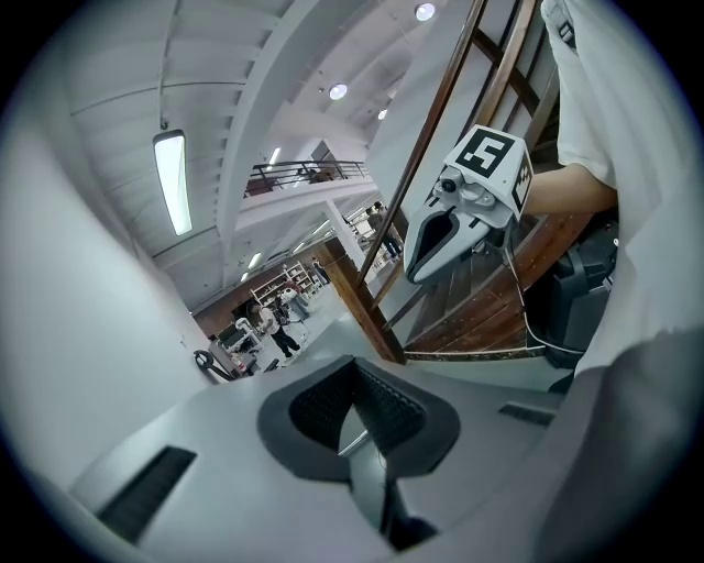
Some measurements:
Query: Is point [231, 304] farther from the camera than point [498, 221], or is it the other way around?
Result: point [231, 304]
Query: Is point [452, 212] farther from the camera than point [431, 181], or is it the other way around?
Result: point [431, 181]
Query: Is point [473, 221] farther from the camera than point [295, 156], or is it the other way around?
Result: point [295, 156]
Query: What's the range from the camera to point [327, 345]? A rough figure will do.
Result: 2.5 metres
